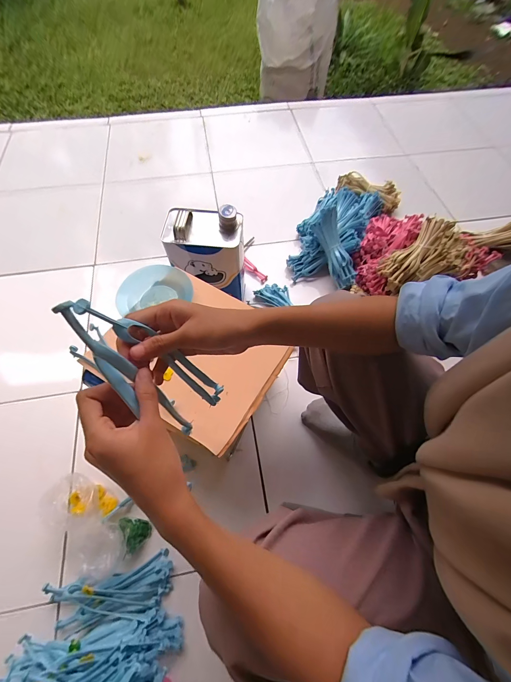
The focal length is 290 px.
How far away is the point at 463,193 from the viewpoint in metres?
1.273

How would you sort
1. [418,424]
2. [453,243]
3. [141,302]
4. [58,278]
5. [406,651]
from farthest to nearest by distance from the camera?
[58,278] > [453,243] > [141,302] > [418,424] > [406,651]

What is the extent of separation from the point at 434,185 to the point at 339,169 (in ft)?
1.636

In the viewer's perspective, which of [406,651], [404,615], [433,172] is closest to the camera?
[406,651]

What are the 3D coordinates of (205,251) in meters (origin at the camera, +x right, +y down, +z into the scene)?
(-0.105, -0.189, 0.603)

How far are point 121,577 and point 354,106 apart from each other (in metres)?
1.698

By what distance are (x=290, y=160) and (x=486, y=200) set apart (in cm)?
91.2

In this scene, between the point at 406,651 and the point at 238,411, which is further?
the point at 238,411

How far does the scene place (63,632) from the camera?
47.9 centimetres

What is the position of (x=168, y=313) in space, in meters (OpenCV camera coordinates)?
(-0.080, -0.025, 0.260)

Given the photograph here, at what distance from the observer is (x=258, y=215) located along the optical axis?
104.9 centimetres

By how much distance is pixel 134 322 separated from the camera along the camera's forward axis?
0.820 ft

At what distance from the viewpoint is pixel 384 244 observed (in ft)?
2.470

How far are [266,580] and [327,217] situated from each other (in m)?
0.751

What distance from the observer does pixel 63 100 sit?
61.93 inches

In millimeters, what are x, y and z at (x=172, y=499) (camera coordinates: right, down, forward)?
(-64, 123, 222)

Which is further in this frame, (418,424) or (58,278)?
(58,278)

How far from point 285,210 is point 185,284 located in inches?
26.80

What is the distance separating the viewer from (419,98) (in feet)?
4.121

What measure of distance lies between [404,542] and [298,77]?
1.674 metres

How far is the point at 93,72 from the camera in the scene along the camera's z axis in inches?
67.40

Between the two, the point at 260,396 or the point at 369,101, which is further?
the point at 369,101

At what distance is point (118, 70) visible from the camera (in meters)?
1.714
